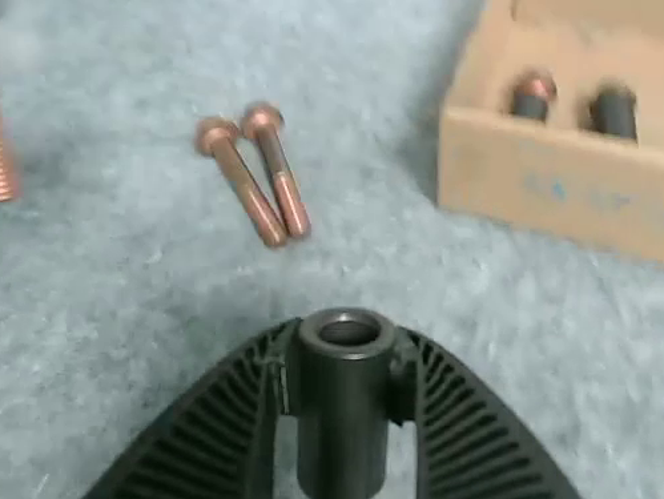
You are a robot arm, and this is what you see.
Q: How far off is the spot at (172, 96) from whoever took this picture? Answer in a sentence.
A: Seen from the camera, the spot at (172, 96) lies at a depth of 31.8 cm.
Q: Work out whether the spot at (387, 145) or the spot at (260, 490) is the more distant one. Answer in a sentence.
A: Comparing how far the spot at (387, 145) and the spot at (260, 490) are from the camera, the farther is the spot at (387, 145).
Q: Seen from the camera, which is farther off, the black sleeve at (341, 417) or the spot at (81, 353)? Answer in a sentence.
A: Of the pair the black sleeve at (341, 417) and the spot at (81, 353), the one farther out is the spot at (81, 353).
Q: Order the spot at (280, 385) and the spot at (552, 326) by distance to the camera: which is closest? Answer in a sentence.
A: Comparing the spot at (280, 385) and the spot at (552, 326), the smaller distance from the camera belongs to the spot at (280, 385).
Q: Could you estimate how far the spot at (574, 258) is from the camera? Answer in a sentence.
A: The spot at (574, 258) lies at roughly 23.0 cm from the camera.
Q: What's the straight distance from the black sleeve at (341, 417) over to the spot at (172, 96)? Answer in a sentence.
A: Between the black sleeve at (341, 417) and the spot at (172, 96), the distance is 25.0 cm.
